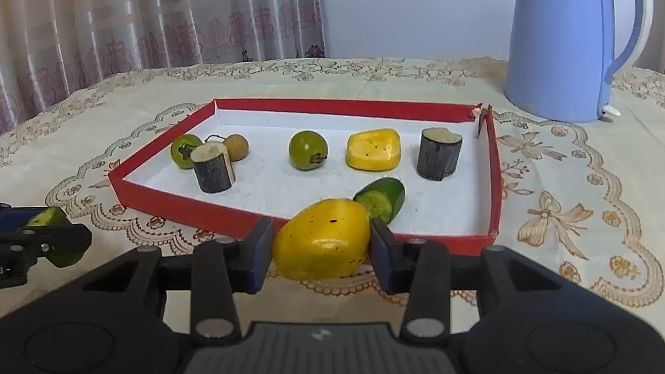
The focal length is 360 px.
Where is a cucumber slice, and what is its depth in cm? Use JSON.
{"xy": [383, 198], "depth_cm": 23.4}
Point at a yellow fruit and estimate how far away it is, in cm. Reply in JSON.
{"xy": [324, 241], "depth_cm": 11.9}
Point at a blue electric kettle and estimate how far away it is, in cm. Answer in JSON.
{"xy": [562, 63], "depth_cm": 34.6}
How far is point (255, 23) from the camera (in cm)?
125.7
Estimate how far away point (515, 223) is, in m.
0.23
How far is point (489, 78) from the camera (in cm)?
50.8
